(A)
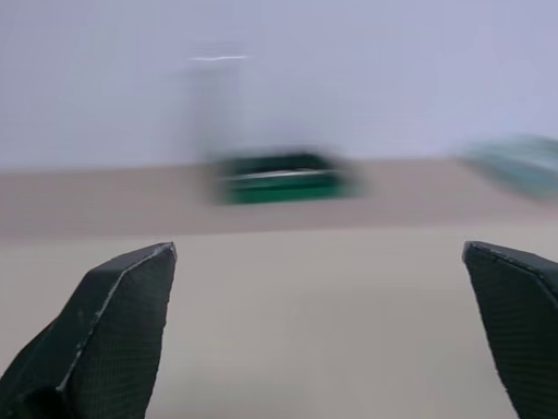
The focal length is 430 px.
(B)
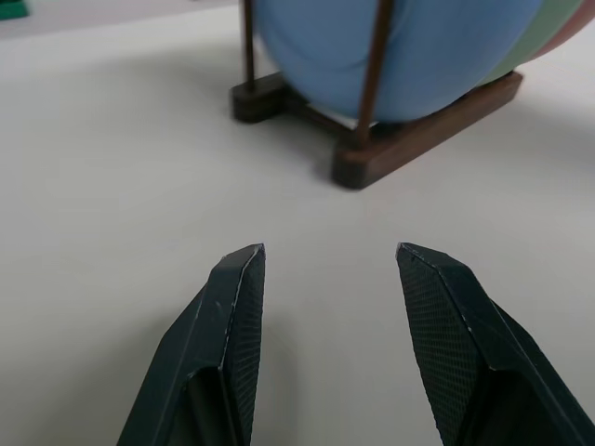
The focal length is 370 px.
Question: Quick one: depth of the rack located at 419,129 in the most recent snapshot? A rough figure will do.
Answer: 22 cm.

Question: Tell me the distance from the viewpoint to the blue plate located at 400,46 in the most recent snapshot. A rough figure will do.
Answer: 16 cm.

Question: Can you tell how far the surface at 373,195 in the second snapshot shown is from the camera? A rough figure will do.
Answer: 20 cm.

